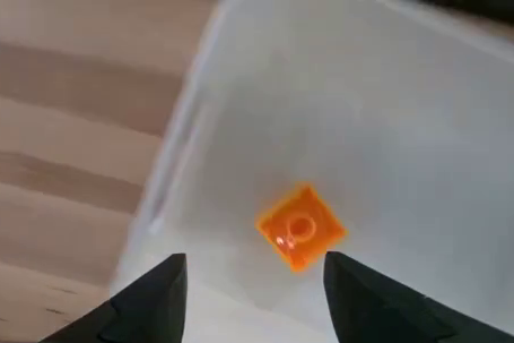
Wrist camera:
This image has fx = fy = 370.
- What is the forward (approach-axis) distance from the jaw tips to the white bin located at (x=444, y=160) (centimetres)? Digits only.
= 9.4
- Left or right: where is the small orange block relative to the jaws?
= right
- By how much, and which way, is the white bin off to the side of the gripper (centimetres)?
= 10.7 to the right
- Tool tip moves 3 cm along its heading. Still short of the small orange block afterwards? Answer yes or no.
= Yes.
